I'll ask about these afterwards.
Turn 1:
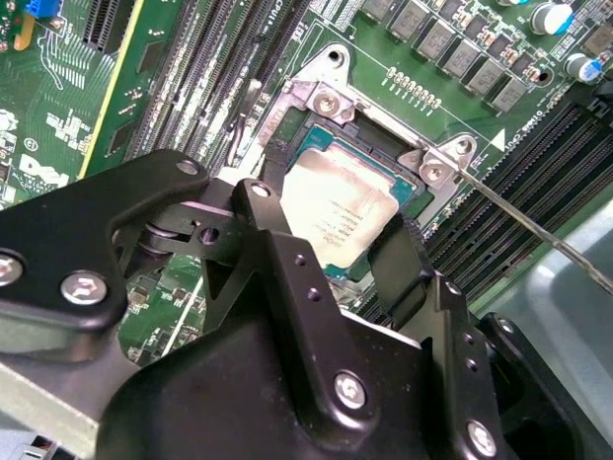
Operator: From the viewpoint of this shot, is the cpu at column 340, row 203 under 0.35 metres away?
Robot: Yes
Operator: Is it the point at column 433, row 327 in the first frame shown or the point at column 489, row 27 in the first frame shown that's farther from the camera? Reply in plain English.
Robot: Between the point at column 433, row 327 in the first frame shown and the point at column 489, row 27 in the first frame shown, the object deeper in the scene is the point at column 489, row 27 in the first frame shown.
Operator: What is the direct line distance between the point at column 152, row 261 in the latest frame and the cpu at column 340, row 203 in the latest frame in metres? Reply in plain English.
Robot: The point at column 152, row 261 in the latest frame and the cpu at column 340, row 203 in the latest frame are 0.071 metres apart.
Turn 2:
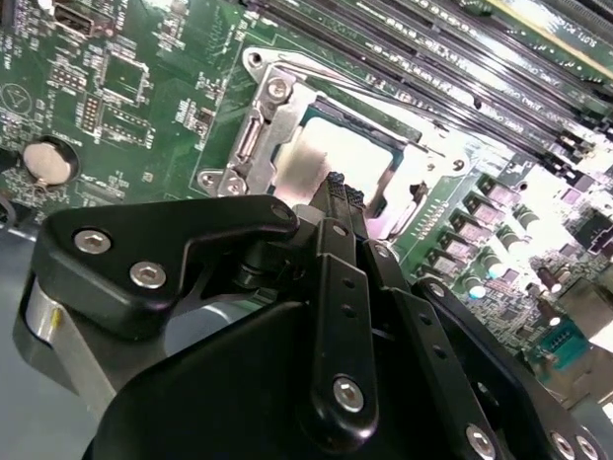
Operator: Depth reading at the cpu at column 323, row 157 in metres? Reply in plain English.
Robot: The distance from the camera to the cpu at column 323, row 157 is 0.160 metres.
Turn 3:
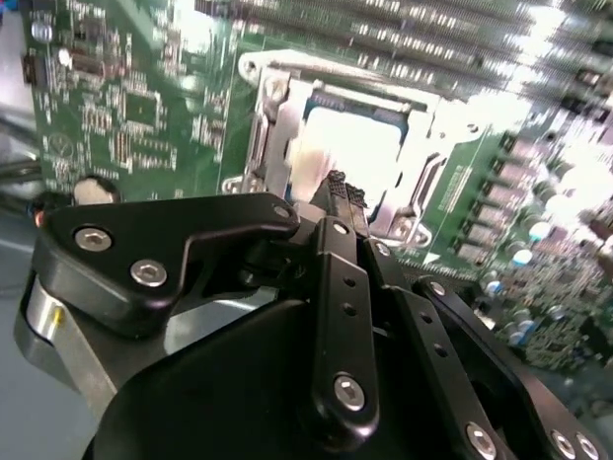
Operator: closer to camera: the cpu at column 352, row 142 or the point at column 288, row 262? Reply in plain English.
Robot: Between the point at column 288, row 262 and the cpu at column 352, row 142, the nearer to the camera turns out to be the point at column 288, row 262.
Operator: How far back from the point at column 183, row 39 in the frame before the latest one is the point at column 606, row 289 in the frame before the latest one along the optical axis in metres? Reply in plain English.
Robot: The point at column 606, row 289 in the frame before the latest one is farther from the camera than the point at column 183, row 39 in the frame before the latest one by 0.037 metres.
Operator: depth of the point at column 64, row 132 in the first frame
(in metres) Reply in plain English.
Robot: The z-distance from the camera to the point at column 64, row 132 in the first frame is 0.146 metres.
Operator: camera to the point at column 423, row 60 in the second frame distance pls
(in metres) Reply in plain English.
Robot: From where the picture was taken, the point at column 423, row 60 in the second frame is about 0.145 metres away.
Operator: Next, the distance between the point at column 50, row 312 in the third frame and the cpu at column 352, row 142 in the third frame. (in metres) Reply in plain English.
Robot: From the point at column 50, row 312 in the third frame to the cpu at column 352, row 142 in the third frame it is 0.123 metres.
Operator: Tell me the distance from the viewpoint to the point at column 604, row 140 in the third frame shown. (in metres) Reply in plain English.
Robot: The z-distance from the camera to the point at column 604, row 140 in the third frame shown is 0.156 metres.
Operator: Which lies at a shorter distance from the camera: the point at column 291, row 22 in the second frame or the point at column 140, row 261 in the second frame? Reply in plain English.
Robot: The nearer to the camera, of the point at column 291, row 22 in the second frame and the point at column 140, row 261 in the second frame, is the point at column 140, row 261 in the second frame.
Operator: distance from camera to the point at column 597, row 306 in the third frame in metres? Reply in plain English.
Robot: The camera sees the point at column 597, row 306 in the third frame at a depth of 0.198 metres.
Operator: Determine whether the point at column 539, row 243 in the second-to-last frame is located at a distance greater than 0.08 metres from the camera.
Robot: Yes
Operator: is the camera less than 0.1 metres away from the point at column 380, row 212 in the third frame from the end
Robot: No
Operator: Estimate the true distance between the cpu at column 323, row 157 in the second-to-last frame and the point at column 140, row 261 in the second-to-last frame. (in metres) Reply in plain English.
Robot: The direct distance between the cpu at column 323, row 157 in the second-to-last frame and the point at column 140, row 261 in the second-to-last frame works out to 0.101 metres.
